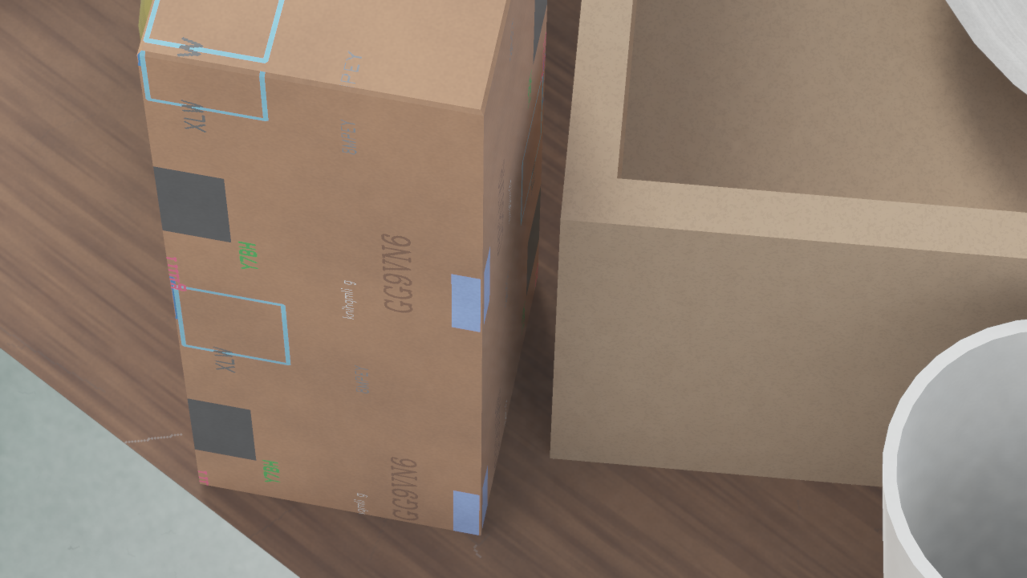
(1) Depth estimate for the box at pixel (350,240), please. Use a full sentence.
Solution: The estimated depth of the box at pixel (350,240) from the camera is 0.793m.
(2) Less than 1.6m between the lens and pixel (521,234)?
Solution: Yes.
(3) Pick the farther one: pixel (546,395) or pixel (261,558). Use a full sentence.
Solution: Of pixel (546,395) and pixel (261,558), the camera is farther from pixel (261,558).
